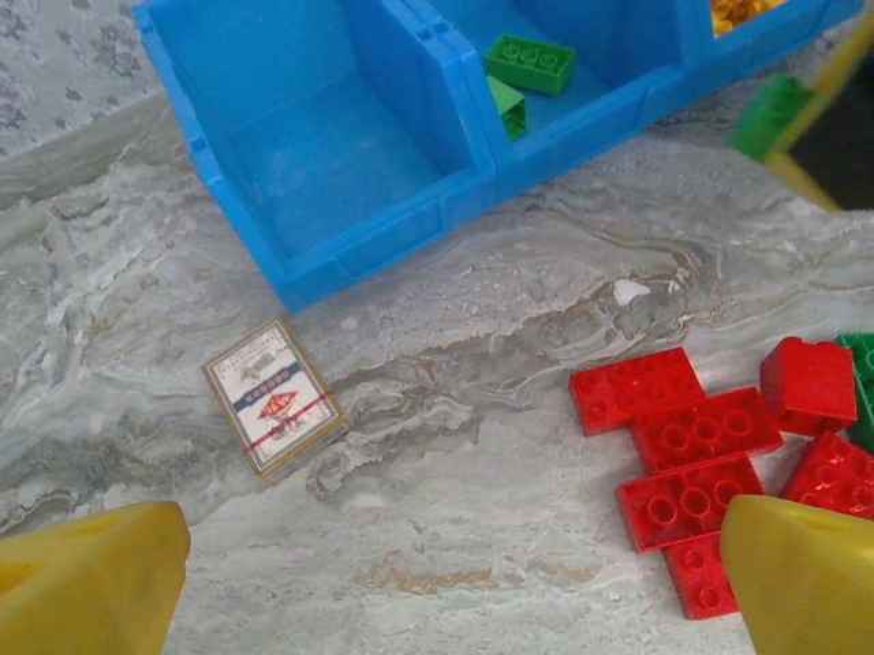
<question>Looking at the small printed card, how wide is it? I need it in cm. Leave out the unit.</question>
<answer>5.8</answer>
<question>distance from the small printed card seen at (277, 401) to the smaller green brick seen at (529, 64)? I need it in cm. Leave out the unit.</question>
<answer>31.4</answer>
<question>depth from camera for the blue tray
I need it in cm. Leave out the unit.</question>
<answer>44.3</answer>
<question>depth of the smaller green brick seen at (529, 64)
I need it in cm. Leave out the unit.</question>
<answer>41.5</answer>
